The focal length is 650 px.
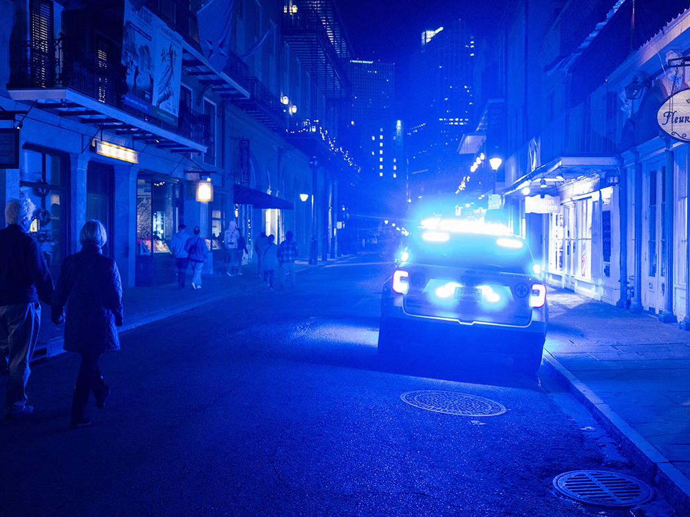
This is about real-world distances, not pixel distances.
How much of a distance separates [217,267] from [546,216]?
13624 mm

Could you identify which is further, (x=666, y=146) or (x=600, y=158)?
(x=600, y=158)

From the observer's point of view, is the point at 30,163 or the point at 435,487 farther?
the point at 30,163

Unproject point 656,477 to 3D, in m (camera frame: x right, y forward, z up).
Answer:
(2.18, 4.62, -1.54)

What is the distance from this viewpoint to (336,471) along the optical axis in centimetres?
454

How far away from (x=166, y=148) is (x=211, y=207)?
15.6 feet

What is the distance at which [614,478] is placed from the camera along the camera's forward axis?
15.5 feet

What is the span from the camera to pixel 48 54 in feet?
47.9

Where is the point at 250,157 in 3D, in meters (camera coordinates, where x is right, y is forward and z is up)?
(-4.61, 31.78, 4.95)

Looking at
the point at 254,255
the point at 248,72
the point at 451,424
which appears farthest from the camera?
the point at 254,255

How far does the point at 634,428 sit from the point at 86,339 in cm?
470

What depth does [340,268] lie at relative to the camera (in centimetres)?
3491

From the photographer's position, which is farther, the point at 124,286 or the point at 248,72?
the point at 248,72

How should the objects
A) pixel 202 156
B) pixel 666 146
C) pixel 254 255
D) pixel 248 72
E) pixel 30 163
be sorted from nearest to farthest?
pixel 666 146 → pixel 30 163 → pixel 202 156 → pixel 248 72 → pixel 254 255

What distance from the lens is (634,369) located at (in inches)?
319

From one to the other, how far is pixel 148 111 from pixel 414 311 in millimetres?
12170

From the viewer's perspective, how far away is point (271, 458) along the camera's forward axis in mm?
4753

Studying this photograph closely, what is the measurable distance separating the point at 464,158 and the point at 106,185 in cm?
5967

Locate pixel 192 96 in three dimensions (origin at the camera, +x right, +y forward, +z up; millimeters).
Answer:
(-5491, 23335, 5838)

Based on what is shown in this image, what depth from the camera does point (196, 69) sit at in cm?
2206

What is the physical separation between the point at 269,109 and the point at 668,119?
23.7 meters

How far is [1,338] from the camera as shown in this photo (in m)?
5.87

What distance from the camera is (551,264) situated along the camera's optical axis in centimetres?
2521
